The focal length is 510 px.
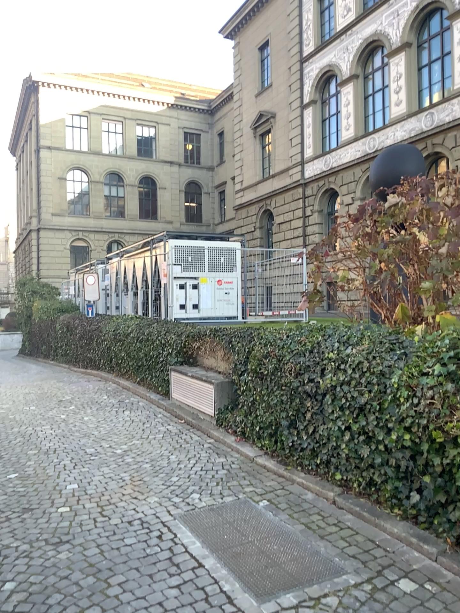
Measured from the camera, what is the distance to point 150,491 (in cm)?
437

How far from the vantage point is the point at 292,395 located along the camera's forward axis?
4934mm

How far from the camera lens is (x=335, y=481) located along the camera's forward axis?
4.27 meters

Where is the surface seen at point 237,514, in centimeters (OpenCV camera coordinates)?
(6, 163, 384)

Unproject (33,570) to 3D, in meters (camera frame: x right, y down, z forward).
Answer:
(-1.21, 1.67, 3.15)

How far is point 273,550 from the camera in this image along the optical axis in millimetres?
3299

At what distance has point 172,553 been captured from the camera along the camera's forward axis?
333cm

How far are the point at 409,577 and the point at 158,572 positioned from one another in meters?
1.49

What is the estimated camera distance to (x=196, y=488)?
4.40m

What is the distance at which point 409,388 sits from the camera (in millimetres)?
3564

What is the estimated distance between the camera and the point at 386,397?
3.76 m

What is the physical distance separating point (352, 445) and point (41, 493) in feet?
8.76

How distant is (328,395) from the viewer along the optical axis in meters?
4.45

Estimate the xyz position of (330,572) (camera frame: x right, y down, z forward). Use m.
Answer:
(0.61, 1.63, 3.04)
